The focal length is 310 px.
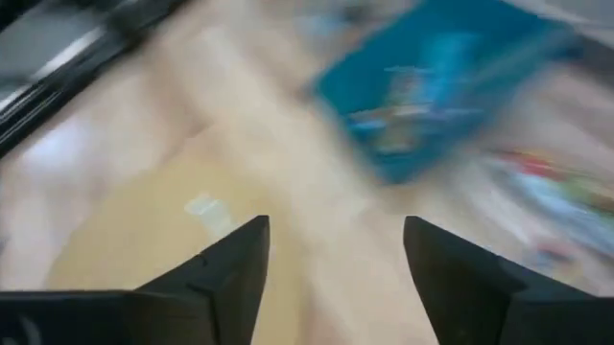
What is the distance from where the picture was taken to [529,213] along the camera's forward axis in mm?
256

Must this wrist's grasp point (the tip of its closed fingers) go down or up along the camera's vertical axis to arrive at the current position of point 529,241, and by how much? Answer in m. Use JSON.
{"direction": "down", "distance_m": 0.035}

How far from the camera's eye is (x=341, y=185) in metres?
0.324

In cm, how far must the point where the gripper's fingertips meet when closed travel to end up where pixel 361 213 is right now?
20.1

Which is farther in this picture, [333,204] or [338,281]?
[333,204]

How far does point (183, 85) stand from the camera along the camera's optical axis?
0.477m

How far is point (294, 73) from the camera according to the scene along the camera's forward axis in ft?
1.337

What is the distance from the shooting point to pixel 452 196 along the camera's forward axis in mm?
282

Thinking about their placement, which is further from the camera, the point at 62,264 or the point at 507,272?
the point at 62,264

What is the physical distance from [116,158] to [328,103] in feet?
1.118

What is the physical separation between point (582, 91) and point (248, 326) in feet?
1.129

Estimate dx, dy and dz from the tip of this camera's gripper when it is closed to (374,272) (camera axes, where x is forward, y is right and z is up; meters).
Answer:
(0.171, 0.049, -0.069)

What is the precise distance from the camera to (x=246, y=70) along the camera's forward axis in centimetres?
44.3

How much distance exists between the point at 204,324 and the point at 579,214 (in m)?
0.298

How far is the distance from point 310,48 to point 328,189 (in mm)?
205

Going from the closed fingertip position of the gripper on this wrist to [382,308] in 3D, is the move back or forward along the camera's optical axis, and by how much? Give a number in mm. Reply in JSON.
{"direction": "forward", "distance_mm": 158}

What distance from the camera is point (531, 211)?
0.256 meters

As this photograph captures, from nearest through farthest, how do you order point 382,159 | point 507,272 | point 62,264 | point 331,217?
point 507,272
point 382,159
point 331,217
point 62,264

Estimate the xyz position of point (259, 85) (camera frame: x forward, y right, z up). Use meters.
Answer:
(0.421, -0.066, 0.121)

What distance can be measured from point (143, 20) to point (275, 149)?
1.349ft

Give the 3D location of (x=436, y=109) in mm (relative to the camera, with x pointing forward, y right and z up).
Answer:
(281, 115, 59)

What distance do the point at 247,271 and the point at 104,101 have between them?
59.2 centimetres

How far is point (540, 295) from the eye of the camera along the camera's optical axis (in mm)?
57

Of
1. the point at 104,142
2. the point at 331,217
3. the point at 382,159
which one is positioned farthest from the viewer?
the point at 104,142

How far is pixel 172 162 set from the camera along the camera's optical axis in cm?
41.9

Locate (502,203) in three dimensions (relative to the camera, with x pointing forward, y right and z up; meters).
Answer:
(0.266, 0.166, -0.024)

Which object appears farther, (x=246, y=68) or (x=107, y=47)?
(x=107, y=47)
